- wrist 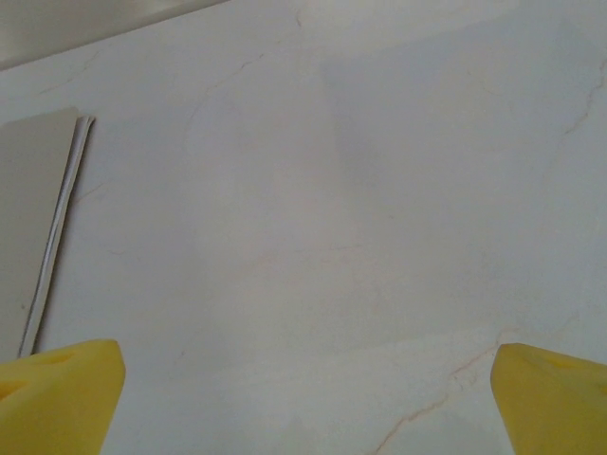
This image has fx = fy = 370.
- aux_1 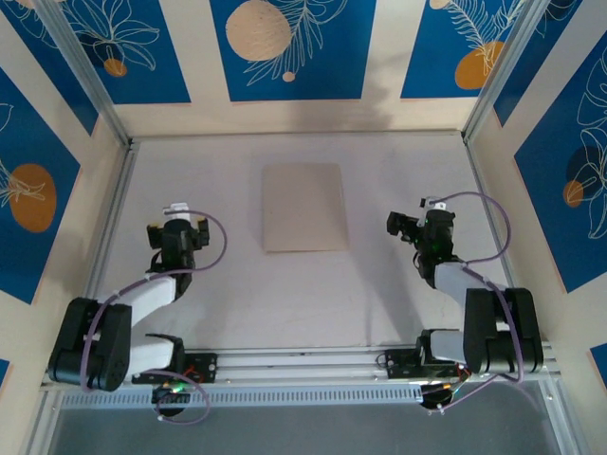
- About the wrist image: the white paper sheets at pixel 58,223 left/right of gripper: Left
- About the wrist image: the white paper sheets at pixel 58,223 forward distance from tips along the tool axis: 159 millimeters
